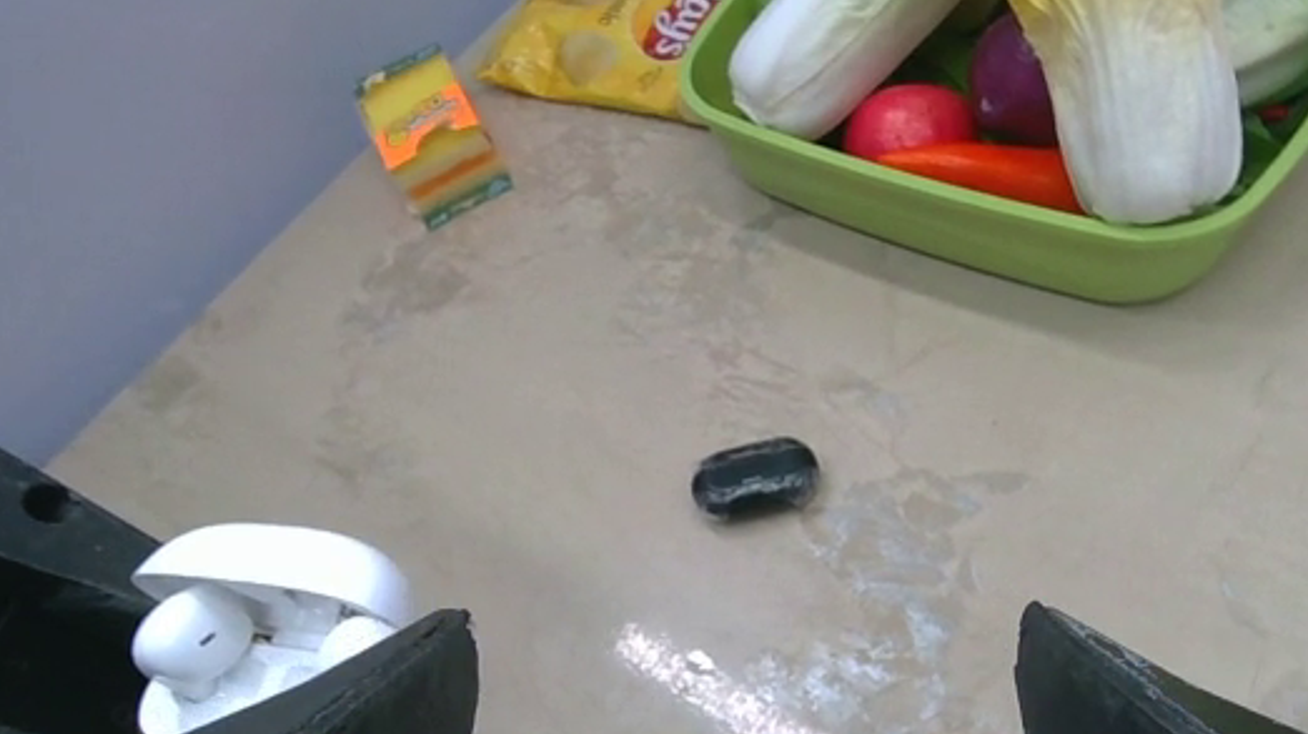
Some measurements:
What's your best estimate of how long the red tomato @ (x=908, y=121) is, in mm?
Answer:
close to 69 mm
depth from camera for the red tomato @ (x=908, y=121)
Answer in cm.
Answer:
It's 53 cm away.
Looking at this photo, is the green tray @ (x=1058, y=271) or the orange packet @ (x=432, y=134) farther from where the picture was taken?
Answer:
The more distant is the orange packet.
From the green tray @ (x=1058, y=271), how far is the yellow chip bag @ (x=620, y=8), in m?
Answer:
0.42 m
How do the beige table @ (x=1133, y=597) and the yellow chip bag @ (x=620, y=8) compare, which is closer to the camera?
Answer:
The closer one is the beige table.
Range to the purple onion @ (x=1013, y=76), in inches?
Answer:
Maybe 20 in.
